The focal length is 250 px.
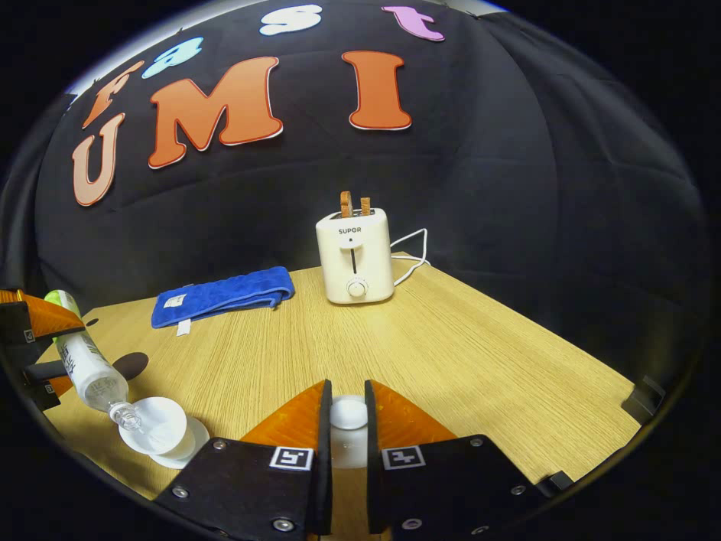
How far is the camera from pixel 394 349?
0.30 meters

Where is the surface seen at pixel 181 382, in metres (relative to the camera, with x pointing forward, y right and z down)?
(0.235, -0.243, 0.175)

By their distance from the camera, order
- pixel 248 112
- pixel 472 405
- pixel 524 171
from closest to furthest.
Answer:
pixel 472 405
pixel 248 112
pixel 524 171

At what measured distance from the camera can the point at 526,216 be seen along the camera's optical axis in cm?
57.3

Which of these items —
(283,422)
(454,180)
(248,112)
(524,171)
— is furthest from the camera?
(454,180)

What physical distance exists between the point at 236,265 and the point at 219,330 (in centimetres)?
26.1

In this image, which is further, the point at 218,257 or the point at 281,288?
the point at 218,257

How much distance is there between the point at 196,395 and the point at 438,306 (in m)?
0.40

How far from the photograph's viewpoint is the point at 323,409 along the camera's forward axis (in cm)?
10.7

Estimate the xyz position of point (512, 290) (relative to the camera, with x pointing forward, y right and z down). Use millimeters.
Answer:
(663, 482, 66)

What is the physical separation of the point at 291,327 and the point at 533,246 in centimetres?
68.5

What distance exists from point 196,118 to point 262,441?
0.71m

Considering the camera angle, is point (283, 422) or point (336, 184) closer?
point (283, 422)

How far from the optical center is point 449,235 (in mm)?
724

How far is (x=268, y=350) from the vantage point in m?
0.32

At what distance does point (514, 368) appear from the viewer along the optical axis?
0.715 ft

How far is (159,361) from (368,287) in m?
0.40

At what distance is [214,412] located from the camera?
0.19m

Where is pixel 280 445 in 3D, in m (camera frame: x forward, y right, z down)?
(0.071, -0.031, 0.081)

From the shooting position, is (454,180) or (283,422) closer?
(283,422)

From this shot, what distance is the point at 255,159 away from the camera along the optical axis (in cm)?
50.0

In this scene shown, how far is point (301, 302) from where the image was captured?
1.594ft

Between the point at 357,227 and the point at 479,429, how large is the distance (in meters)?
0.36
